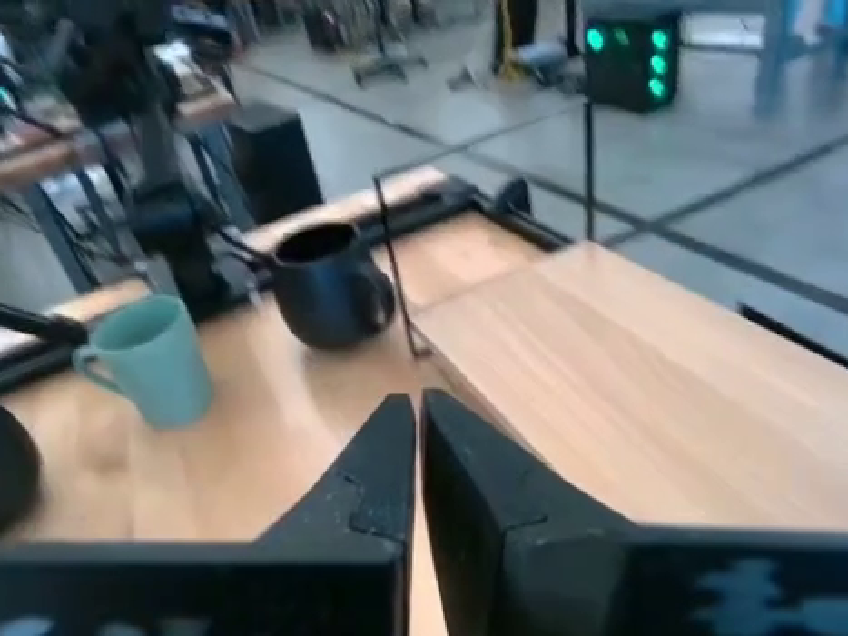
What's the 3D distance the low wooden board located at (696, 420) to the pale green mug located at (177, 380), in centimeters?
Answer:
41 centimeters
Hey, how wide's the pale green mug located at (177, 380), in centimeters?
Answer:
12 centimeters
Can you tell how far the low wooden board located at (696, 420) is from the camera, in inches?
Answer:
15 inches
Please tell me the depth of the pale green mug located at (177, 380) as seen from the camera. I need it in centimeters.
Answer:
53 centimeters
